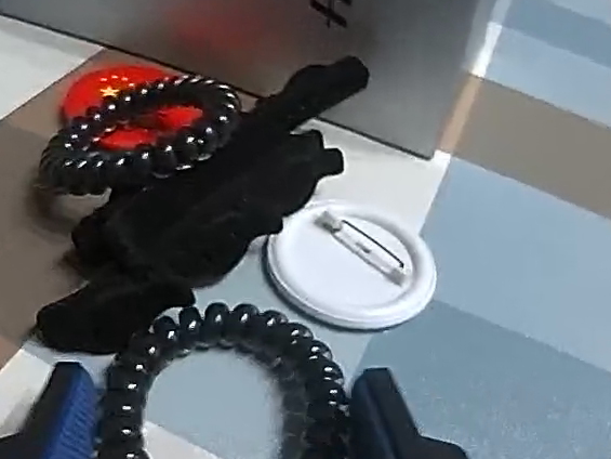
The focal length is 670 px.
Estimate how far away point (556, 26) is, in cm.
30.1
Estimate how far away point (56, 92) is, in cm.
21.4
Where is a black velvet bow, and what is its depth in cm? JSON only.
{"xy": [209, 206], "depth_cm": 15.2}
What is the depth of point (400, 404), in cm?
10.3
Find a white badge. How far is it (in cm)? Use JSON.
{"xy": [352, 267], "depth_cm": 16.1}
